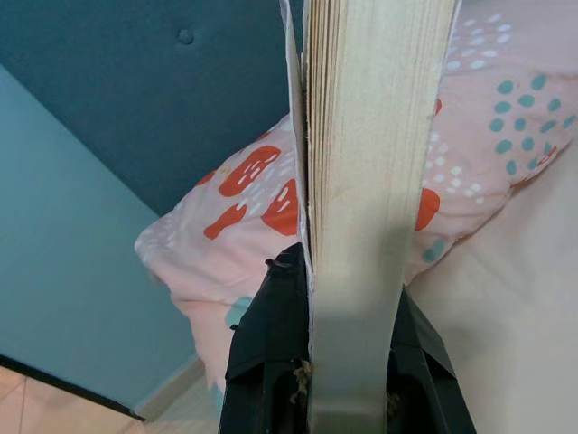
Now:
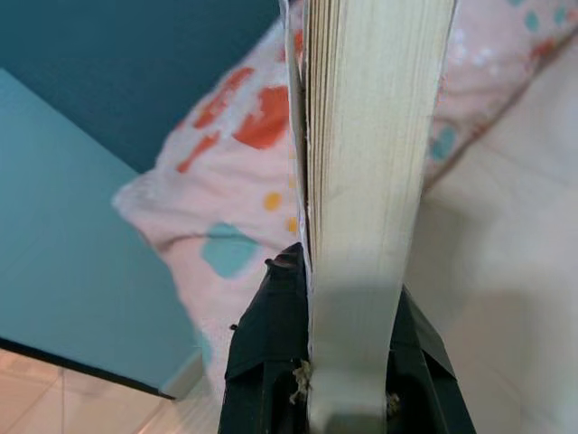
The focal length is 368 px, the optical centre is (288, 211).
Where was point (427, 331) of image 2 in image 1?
on the gripper
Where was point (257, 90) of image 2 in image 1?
[283, 178]
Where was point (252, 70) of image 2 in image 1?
[277, 152]
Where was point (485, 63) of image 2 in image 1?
[473, 194]
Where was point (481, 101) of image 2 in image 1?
[467, 221]
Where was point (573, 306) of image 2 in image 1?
[520, 410]
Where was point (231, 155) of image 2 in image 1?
[257, 234]
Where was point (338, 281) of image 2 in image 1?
moved
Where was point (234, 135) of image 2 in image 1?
[261, 216]
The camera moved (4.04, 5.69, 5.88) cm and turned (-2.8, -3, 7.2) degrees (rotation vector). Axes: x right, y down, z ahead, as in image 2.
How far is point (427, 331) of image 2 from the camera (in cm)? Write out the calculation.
Same point in image 1: it moves with the camera, so can't triangulate
Estimated depth ≈ 7.5 cm
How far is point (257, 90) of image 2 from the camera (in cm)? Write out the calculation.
Same point in image 1: (283, 178)
Lens distortion: small
With the camera's turn undone = (283, 178) rotated by (2.8, 3, -7.2) degrees = (297, 159)
Disparity in y = 159 − 90 = 69 px
Pixels from centre = 159 − 211 = -52 px
Depth = (focal length × move down − pixels from centre × move ahead) / disparity = (368 × 5.69 − (-52) × 5.88) / 69 = (2093.92 − (-305.76)) / 69 = 2399.68 / 69 = 34.8 cm
